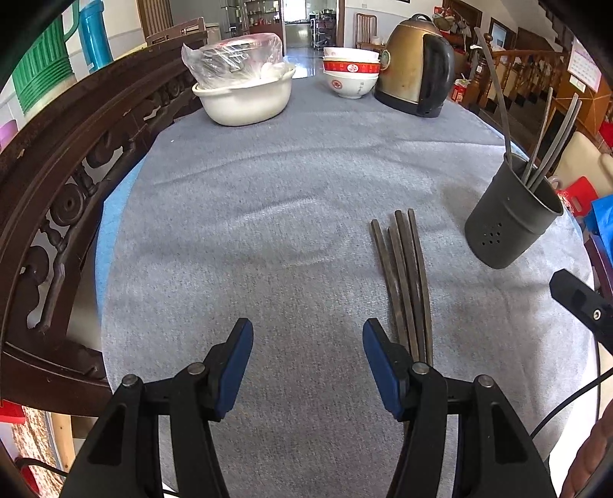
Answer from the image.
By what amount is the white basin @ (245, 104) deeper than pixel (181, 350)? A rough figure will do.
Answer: ~13 centimeters.
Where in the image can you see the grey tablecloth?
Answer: (268, 230)
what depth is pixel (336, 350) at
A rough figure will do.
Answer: ~16 centimeters.
